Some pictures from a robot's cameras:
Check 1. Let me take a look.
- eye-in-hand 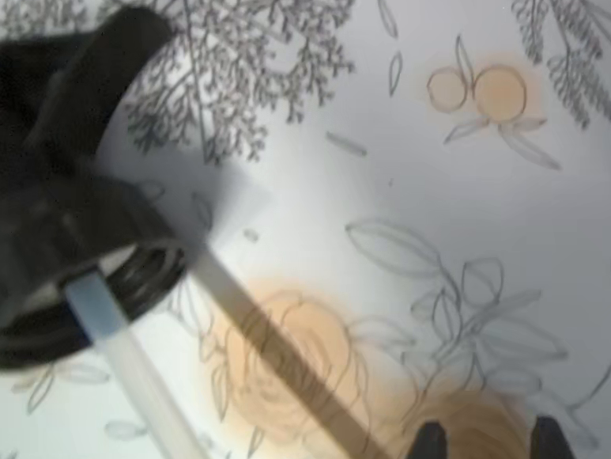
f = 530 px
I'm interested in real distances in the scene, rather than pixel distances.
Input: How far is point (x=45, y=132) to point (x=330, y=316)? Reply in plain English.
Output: The distance separating point (x=45, y=132) and point (x=330, y=316) is roughly 5.9cm.
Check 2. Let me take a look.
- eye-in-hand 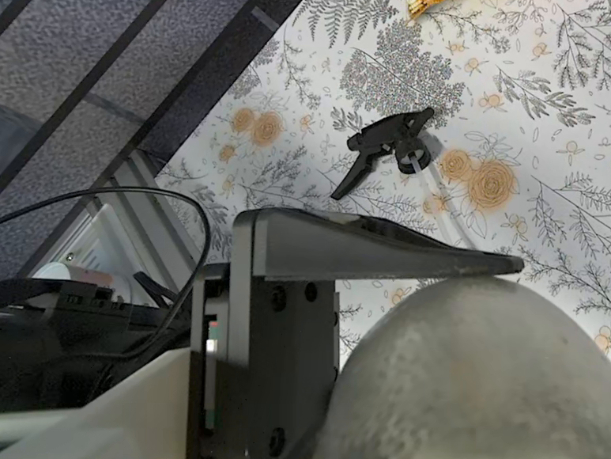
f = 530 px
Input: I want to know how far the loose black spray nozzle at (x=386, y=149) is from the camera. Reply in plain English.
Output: Along the camera's viewing axis, the loose black spray nozzle at (x=386, y=149) is 50.8cm out.
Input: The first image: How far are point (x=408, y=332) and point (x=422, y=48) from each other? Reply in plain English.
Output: The distance separating point (x=408, y=332) and point (x=422, y=48) is roughly 5.3cm.
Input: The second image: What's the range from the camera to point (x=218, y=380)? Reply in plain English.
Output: Point (x=218, y=380) sits 18.5cm from the camera.
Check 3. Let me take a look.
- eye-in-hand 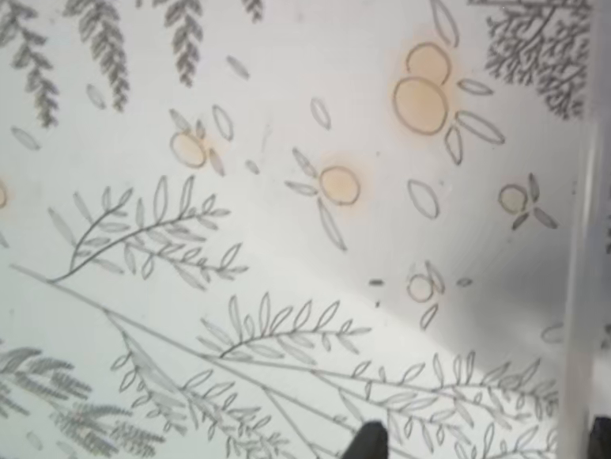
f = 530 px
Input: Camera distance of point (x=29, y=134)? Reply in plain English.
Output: The depth of point (x=29, y=134) is 14.1cm.
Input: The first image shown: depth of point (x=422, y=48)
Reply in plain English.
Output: From the lens, point (x=422, y=48) is about 10.3cm away.
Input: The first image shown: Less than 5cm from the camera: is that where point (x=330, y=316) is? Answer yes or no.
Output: No
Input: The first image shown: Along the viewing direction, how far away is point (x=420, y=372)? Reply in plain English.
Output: Point (x=420, y=372) has a depth from the camera of 10.8cm.
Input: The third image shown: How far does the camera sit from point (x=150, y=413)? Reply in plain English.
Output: The distance from the camera to point (x=150, y=413) is 16.8cm.
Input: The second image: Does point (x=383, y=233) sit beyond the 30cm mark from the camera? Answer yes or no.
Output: No
